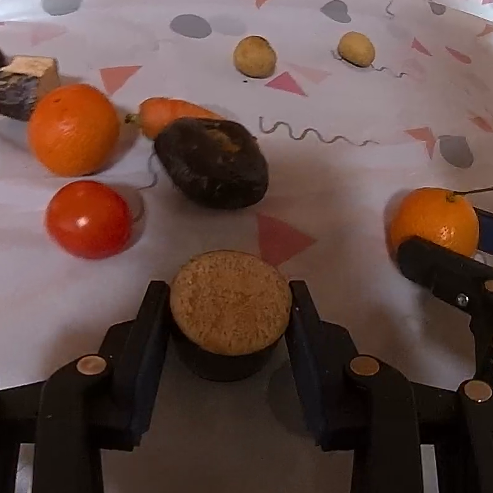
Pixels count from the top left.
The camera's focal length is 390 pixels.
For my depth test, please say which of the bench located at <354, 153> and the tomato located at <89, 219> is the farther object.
The bench.
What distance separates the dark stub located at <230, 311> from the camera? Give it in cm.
Around 10.3 cm.
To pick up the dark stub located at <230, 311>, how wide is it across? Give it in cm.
Around 3.2 cm.
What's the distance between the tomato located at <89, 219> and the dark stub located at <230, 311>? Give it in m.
Around 0.055 m.
